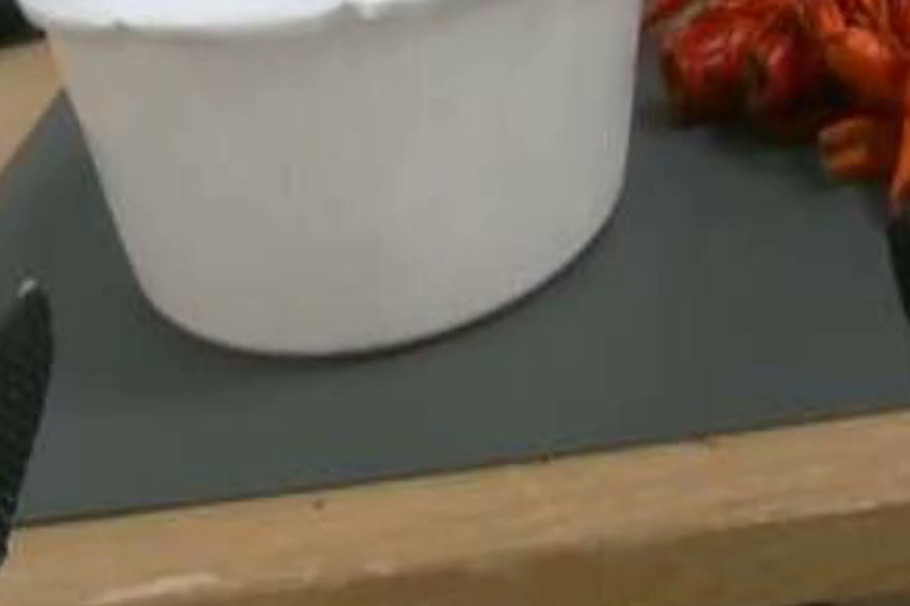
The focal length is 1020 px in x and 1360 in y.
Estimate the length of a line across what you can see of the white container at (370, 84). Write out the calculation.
Real size ≈ 17.6 cm
Opposite edges: (92, 154), (636, 18)
Size in the image = √((636 − 92)² + (154 − 18)²) = 561 px
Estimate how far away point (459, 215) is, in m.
0.31
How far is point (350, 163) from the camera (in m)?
0.29
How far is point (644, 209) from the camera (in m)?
0.36
